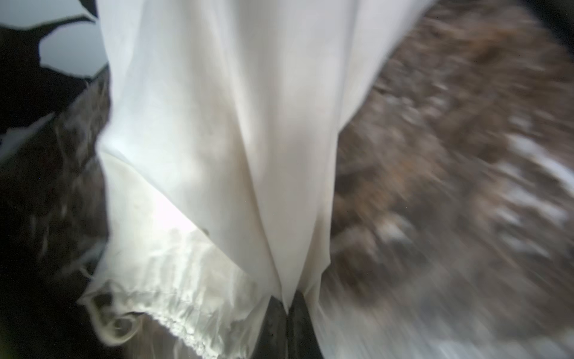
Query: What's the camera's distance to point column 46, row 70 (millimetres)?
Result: ~191 millimetres
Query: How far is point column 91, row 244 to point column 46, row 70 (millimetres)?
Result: ~164 millimetres
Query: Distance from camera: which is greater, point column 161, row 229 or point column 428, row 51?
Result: point column 161, row 229
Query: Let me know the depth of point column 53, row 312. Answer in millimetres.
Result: ~149 millimetres
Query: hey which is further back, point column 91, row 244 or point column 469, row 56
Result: point column 91, row 244
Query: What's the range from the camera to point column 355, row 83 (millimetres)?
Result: ~121 millimetres
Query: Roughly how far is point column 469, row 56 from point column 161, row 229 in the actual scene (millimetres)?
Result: ~208 millimetres
